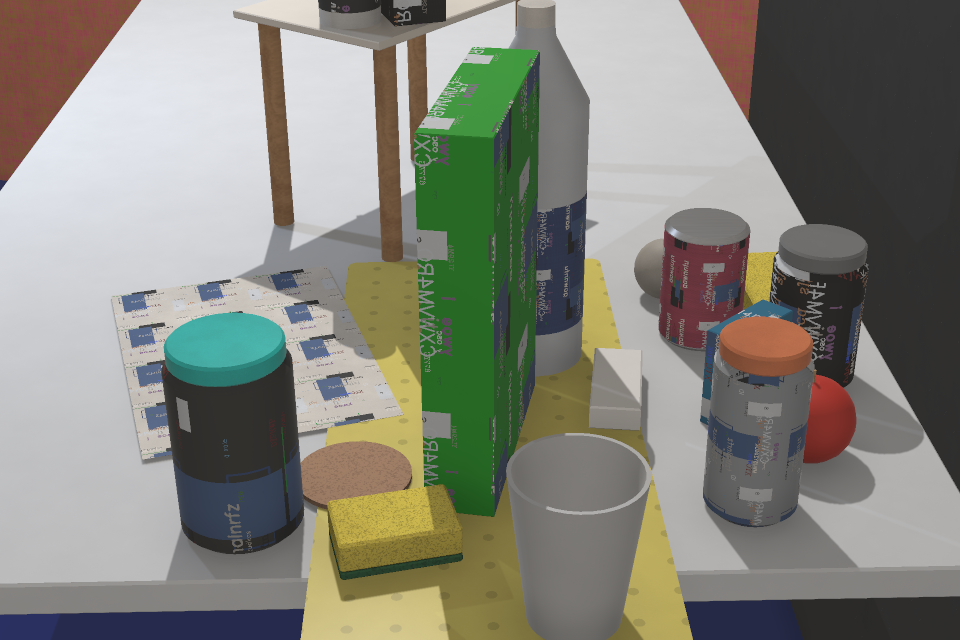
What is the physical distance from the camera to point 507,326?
0.989m

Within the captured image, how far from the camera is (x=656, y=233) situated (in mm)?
1452

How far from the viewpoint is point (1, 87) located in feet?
12.848

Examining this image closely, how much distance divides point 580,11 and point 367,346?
1.144 metres

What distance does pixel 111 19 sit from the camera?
12.169ft

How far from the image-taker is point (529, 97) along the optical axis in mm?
1001

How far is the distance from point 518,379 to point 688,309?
214mm

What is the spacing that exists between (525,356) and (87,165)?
764 millimetres

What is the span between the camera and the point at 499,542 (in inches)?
38.49

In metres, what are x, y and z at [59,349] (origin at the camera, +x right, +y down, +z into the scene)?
(-0.376, 0.026, 1.237)

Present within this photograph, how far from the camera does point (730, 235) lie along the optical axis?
118.1 centimetres

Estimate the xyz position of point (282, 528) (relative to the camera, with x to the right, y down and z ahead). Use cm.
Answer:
(-13.9, 14.7, 97.3)

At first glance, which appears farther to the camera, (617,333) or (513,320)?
(617,333)

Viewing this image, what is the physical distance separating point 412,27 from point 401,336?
0.295 meters

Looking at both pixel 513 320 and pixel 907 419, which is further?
pixel 907 419

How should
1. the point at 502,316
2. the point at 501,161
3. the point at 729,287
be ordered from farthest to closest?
the point at 729,287 → the point at 502,316 → the point at 501,161

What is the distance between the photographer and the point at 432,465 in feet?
3.257
